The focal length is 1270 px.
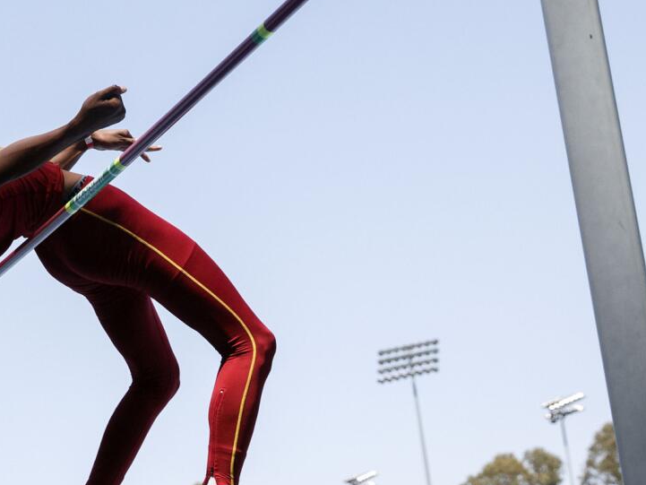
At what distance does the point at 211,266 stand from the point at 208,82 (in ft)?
2.28

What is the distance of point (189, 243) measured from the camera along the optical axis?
333 cm

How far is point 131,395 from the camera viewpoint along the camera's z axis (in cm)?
368

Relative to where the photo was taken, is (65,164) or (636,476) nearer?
(636,476)

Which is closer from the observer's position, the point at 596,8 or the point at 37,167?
the point at 596,8

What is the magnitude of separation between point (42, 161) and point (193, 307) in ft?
2.09

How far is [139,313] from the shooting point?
3.62m

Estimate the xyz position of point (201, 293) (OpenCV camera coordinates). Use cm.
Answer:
(-31, 13, 327)

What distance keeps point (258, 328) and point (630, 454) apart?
1.81 metres

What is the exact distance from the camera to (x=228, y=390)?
3.22m

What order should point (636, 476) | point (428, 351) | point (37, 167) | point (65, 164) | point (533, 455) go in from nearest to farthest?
point (636, 476), point (37, 167), point (65, 164), point (428, 351), point (533, 455)

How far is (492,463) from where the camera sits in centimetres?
3658

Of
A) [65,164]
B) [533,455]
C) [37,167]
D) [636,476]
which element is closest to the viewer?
[636,476]

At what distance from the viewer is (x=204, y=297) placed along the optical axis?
10.7 ft

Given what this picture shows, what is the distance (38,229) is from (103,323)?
1.49 ft

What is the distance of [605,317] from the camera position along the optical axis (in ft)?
5.31

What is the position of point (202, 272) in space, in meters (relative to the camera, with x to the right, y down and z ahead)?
(-0.31, 0.08, 3.29)

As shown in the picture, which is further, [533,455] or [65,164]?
[533,455]

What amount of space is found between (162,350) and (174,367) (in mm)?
76

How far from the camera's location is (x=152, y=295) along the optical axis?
3335 mm

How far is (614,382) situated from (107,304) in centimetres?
221

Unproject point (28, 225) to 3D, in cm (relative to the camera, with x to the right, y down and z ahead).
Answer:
(-77, -4, 331)

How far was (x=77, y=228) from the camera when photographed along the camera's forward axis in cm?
328
